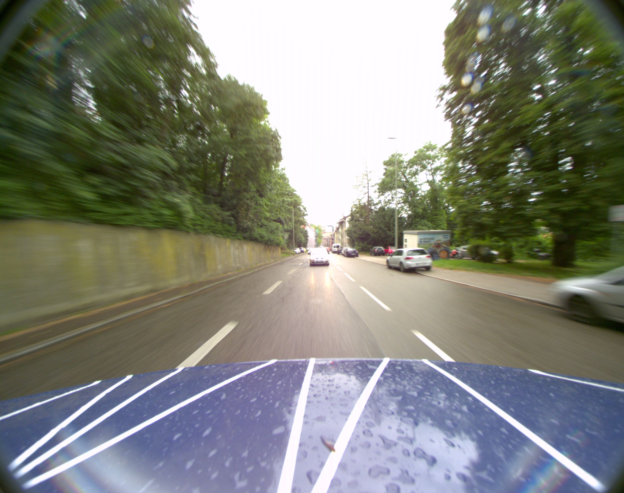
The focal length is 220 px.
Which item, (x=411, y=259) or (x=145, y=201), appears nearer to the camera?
(x=145, y=201)

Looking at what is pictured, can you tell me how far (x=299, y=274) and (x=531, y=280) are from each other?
1239 cm

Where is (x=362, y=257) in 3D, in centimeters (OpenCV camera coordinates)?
(759, 130, 3374)

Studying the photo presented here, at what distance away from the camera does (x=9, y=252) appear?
4.31 m

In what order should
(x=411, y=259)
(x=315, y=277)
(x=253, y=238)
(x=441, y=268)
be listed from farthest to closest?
(x=253, y=238) → (x=441, y=268) → (x=411, y=259) → (x=315, y=277)

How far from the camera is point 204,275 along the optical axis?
1142cm

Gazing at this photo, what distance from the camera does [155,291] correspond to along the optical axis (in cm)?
807

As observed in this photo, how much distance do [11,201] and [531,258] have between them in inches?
1293

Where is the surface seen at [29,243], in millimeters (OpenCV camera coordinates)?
(-6000, -118, 4631)

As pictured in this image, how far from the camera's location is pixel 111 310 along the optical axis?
628 centimetres

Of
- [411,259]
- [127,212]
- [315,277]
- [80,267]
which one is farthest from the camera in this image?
[411,259]

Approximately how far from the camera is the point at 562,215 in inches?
494

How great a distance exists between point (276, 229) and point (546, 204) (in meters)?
23.8

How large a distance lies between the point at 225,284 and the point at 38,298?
667 centimetres

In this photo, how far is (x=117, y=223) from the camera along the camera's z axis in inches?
263

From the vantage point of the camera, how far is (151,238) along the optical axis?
8.04 m

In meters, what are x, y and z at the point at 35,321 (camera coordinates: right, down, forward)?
(-5.90, 1.54, 4.65)

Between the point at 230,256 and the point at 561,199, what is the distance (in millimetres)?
18444

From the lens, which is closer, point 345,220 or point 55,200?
point 55,200

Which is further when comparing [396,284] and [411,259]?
[411,259]

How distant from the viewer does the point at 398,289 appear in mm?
8562

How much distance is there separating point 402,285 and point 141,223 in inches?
407

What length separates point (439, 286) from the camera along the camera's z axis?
9.53 m
